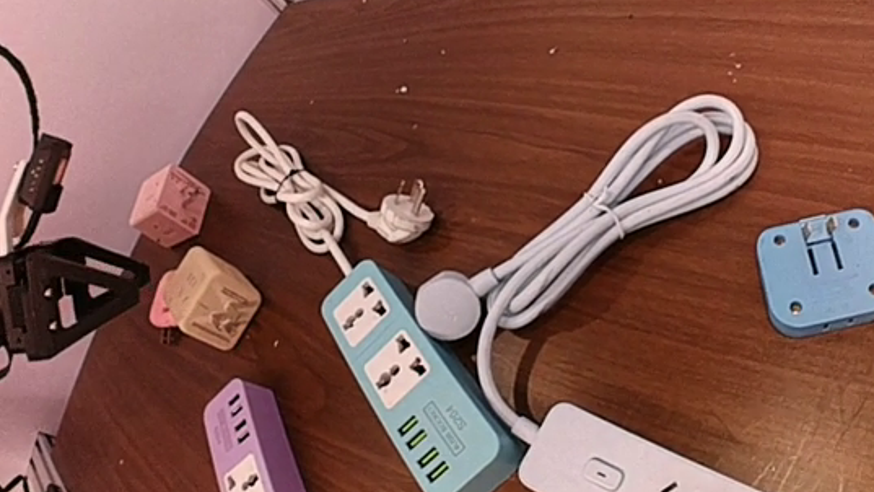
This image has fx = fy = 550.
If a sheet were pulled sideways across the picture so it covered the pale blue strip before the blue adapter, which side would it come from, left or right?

left

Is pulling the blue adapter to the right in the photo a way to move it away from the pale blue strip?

yes

